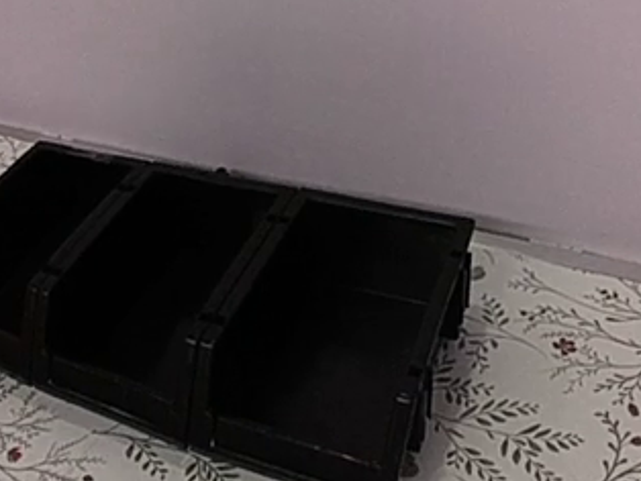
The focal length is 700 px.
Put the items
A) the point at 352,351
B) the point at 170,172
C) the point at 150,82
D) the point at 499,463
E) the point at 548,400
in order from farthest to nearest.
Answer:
the point at 150,82 > the point at 170,172 > the point at 352,351 > the point at 548,400 > the point at 499,463

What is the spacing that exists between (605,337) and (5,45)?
643 mm

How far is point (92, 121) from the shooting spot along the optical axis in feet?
2.259

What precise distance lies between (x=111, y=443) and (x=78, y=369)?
52mm

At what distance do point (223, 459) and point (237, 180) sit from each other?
0.195 m

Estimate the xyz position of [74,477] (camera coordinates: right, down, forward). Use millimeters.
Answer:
(-153, 148, 399)

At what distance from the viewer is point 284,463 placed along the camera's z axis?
36.0cm

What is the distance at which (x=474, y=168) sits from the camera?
1.708ft

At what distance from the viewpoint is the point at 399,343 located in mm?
454

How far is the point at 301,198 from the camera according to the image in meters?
0.455

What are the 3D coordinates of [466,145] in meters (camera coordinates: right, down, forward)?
(0.109, -0.071, 0.510)

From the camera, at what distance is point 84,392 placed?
1.339 ft

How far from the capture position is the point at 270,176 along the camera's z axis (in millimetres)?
626

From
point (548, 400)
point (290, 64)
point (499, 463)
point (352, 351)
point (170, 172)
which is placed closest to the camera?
point (499, 463)

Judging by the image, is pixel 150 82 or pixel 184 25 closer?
pixel 184 25

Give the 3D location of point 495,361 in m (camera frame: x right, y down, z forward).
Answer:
(0.112, 0.080, 0.438)

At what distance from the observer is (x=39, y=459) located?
41.0 centimetres

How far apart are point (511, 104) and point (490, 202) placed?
0.306ft

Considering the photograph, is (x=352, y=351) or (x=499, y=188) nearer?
(x=352, y=351)

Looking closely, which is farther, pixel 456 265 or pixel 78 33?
pixel 78 33

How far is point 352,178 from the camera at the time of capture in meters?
0.582

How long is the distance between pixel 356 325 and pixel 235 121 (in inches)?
8.98

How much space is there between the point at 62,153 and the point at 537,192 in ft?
1.224
